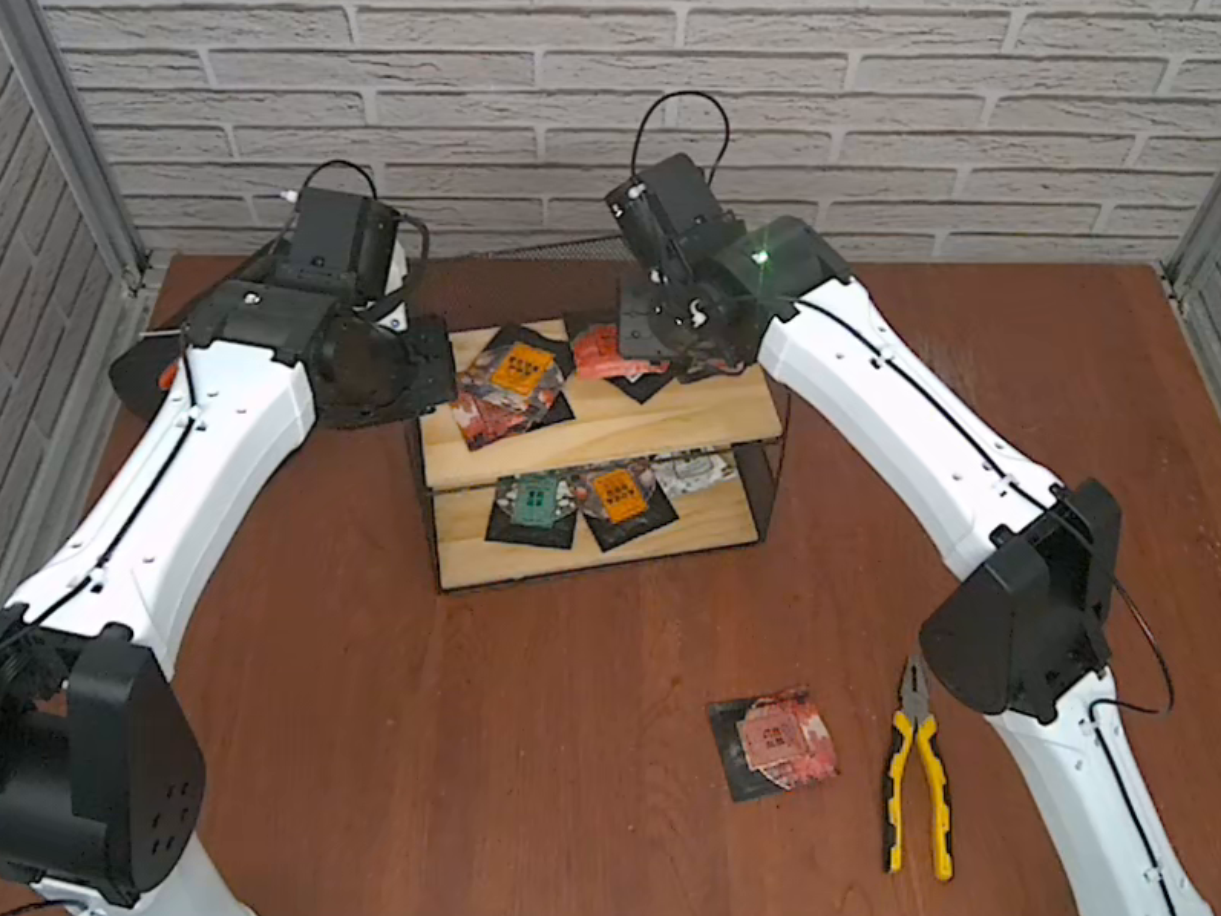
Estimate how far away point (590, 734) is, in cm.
89.9
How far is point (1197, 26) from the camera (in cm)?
104.1
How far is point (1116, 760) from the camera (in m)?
0.63
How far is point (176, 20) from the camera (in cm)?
103.5
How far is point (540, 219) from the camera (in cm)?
122.9
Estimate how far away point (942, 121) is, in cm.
112.7
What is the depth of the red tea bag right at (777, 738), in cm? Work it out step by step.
Edges: (723, 754), (831, 723)
Actual size ~ 9.1 cm
Size in pixels = sqrt((831 - 723)**2 + (754 - 723)**2) = 112 px
Focal length ~ 1110 px
Depth = focal length * actual size / size in pixels = 1110 * 9.1 / 112 = 90.2 cm
